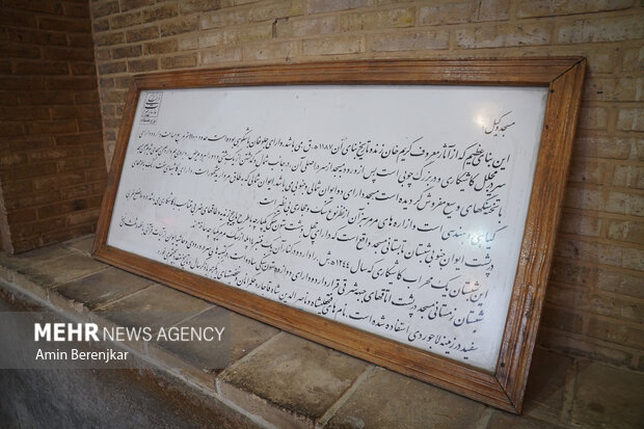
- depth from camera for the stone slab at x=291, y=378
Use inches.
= 39.1
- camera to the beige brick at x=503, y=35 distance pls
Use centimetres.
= 105.2
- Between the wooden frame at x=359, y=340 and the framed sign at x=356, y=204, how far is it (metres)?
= 0.303
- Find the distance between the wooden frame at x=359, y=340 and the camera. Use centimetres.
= 104.2
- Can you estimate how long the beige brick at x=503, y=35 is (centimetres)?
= 20.3
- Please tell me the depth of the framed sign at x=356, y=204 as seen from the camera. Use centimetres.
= 111.8
